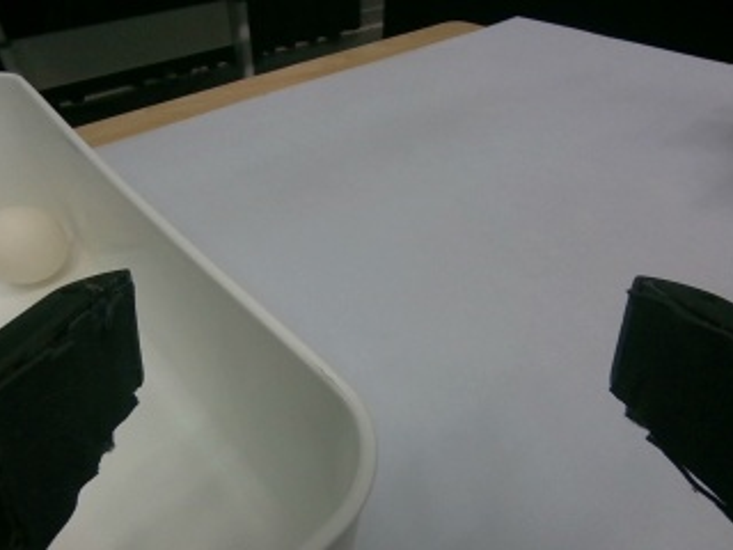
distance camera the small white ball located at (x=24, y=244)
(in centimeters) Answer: Around 24.3 cm
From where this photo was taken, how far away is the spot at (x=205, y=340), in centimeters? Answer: Around 15.7 cm
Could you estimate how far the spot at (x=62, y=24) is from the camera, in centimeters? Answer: Around 148.1 cm
